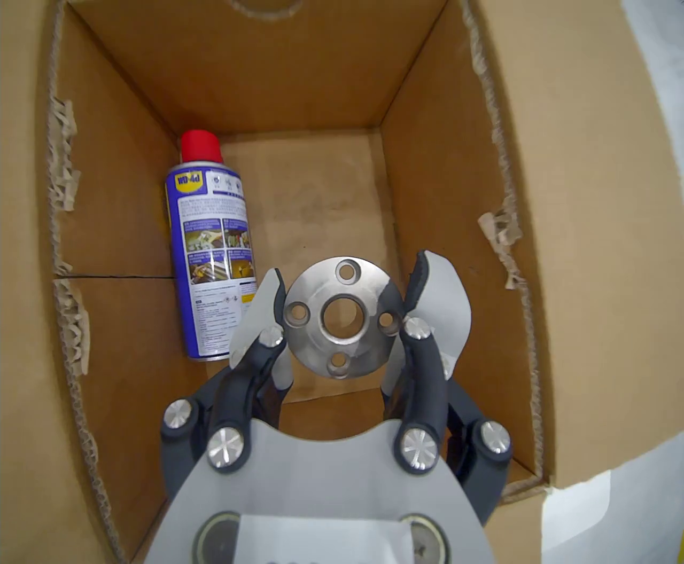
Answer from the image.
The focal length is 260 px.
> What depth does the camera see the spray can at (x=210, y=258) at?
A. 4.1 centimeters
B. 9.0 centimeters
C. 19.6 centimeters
C.
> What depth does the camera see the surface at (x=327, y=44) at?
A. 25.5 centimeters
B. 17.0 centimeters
B.
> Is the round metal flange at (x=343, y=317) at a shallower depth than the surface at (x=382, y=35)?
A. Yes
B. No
B.
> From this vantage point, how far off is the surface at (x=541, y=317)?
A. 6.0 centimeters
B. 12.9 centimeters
B.
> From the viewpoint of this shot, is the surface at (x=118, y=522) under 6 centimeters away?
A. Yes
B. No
B.
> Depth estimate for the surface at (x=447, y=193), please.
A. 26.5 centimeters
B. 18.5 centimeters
B.
